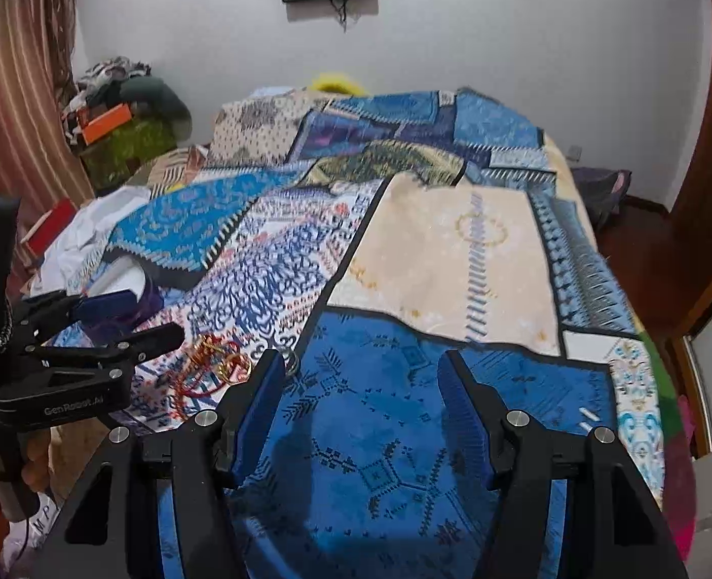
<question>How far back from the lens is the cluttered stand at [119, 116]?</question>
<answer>102.9 cm from the camera.</answer>
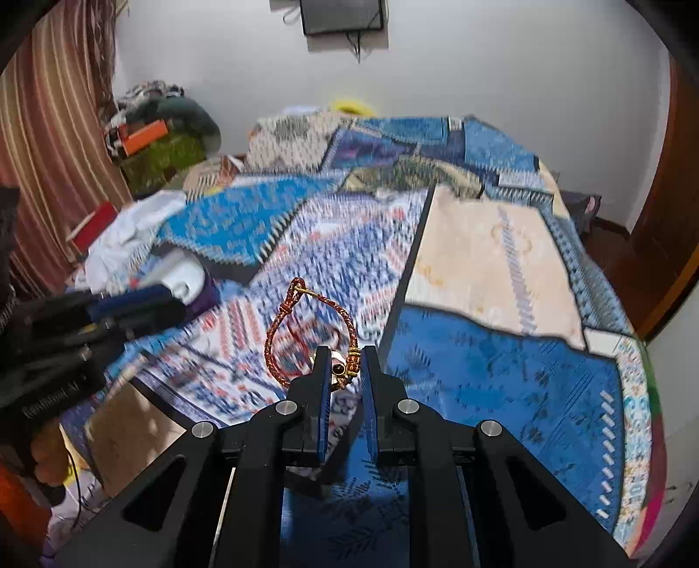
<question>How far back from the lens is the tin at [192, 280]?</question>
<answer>25.0 cm from the camera.</answer>
